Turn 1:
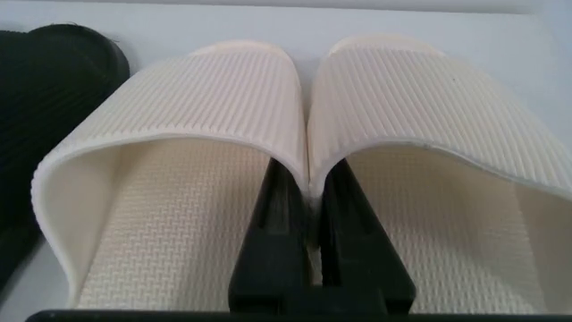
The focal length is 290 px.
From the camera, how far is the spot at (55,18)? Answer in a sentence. From the viewpoint of this photo, the spot at (55,18) is 9.7 inches away.
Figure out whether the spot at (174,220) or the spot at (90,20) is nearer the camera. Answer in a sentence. Measured from the camera, the closer of the spot at (90,20) and the spot at (174,220) is the spot at (174,220).
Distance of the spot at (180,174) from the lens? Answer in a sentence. The spot at (180,174) is at a depth of 6.1 inches.
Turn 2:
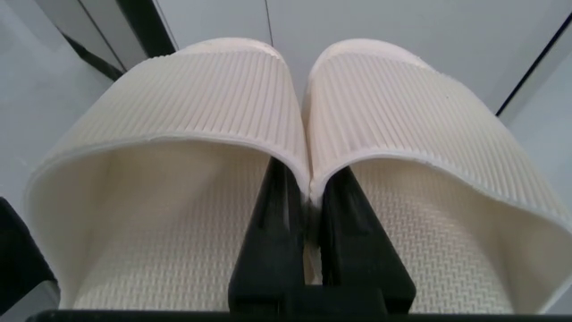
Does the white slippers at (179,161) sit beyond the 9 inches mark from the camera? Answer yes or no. No.
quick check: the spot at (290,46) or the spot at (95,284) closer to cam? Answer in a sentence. Measured from the camera, the closer of the spot at (290,46) and the spot at (95,284) is the spot at (95,284).
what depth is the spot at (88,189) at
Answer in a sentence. Relative to the camera, the spot at (88,189) sits at a depth of 5.0 inches.
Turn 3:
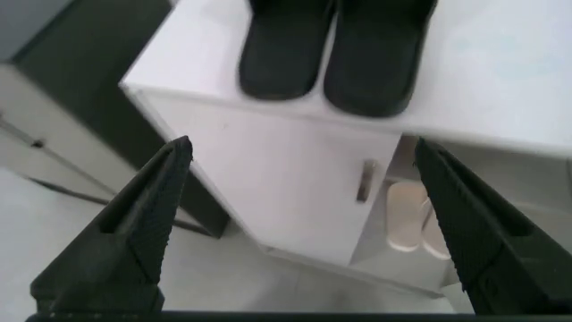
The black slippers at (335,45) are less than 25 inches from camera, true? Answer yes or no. Yes.
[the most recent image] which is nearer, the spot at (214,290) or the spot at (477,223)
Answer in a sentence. Of the two, the spot at (214,290) and the spot at (477,223), the one nearest the camera is the spot at (477,223).
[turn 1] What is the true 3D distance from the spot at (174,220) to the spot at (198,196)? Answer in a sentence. The Euclidean distance from the spot at (174,220) to the spot at (198,196) measures 0.7 inches.
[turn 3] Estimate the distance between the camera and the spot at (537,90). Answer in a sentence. The distance between the lens and the spot at (537,90) is 11.4 inches.
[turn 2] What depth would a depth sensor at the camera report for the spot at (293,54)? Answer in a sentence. The picture puts the spot at (293,54) at a depth of 15.2 inches.
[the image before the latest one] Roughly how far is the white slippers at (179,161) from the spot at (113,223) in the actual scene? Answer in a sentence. distance from the white slippers at (179,161) to the spot at (113,223) is roughly 1.7 inches
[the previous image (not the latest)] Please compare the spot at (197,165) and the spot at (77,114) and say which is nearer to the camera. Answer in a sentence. Comparing how far the spot at (197,165) and the spot at (77,114) are from the camera, the nearer is the spot at (197,165).
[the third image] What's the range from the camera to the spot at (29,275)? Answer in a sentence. The camera sees the spot at (29,275) at a depth of 46.0 inches.
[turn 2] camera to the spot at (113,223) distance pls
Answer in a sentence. Along the camera's viewing axis, the spot at (113,223) is 5.5 inches out.
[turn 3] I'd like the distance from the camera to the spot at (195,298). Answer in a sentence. Looking through the camera, the spot at (195,298) is about 40.5 inches away.
